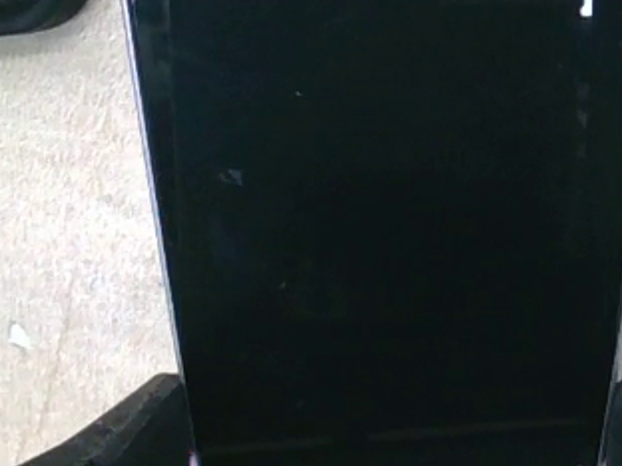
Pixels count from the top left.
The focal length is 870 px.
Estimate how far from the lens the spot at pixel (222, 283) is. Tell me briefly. The range from the camera to the spot at pixel (222, 283) is 0.133 m.
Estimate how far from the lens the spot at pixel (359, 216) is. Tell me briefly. The range from the camera to the spot at pixel (359, 216) is 0.125 m.
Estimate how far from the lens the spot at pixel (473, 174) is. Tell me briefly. The range from the camera to the spot at pixel (473, 174) is 0.120 m.
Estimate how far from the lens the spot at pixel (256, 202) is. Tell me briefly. The range from the camera to the spot at pixel (256, 202) is 0.126 m.
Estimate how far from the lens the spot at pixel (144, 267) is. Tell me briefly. The range from the camera to the spot at pixel (144, 267) is 0.185 m.
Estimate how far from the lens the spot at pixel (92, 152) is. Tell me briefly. The range from the camera to the spot at pixel (92, 152) is 0.182 m.
